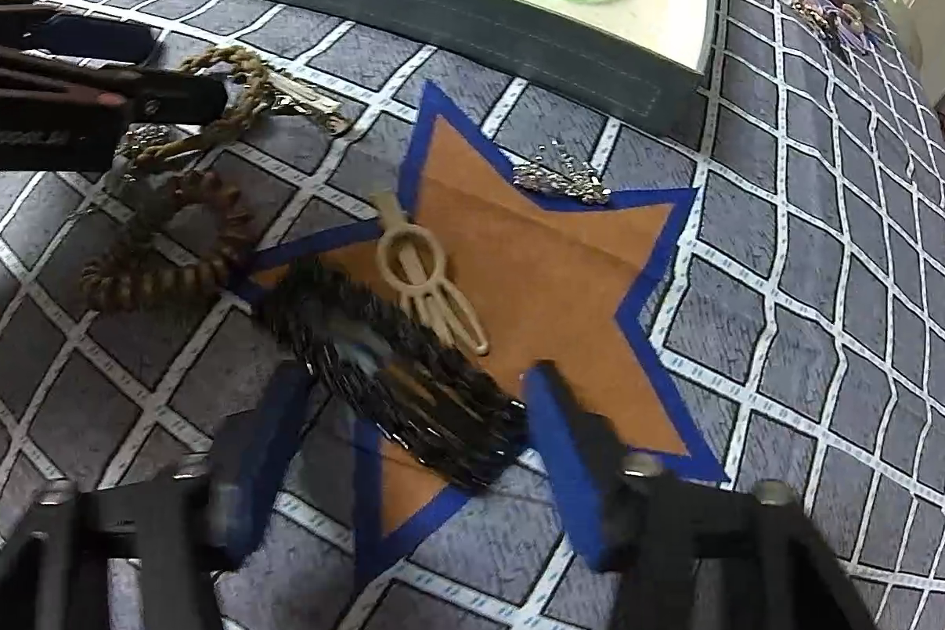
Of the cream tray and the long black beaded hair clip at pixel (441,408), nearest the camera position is the long black beaded hair clip.
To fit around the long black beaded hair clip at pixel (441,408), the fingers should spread 29 mm.
